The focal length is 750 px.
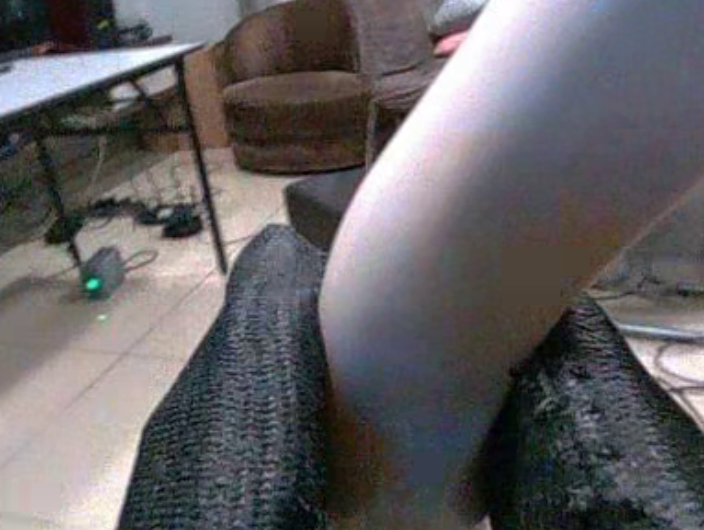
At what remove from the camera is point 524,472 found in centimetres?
6.6

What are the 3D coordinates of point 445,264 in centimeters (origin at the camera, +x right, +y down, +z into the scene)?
(0.8, 0.0, 6.5)

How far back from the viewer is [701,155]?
0.062 metres

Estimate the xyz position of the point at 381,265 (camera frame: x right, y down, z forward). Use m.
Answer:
(0.003, 0.000, 0.068)

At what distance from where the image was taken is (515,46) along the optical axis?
62mm

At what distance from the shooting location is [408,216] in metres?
0.066

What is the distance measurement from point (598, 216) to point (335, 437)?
0.108 ft

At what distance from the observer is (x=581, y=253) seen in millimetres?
64

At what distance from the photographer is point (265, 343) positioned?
0.067 metres

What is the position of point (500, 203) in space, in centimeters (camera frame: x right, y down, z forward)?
(1.2, -0.5, 6.2)

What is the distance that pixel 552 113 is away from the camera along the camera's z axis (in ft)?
0.197

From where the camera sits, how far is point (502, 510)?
71mm

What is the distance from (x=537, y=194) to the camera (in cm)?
6.1

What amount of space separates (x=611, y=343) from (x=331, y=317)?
0.027 metres

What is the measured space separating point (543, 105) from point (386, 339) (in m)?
0.025

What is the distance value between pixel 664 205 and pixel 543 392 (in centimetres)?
1.9

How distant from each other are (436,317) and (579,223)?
1.5 centimetres

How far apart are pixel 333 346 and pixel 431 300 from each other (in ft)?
0.037
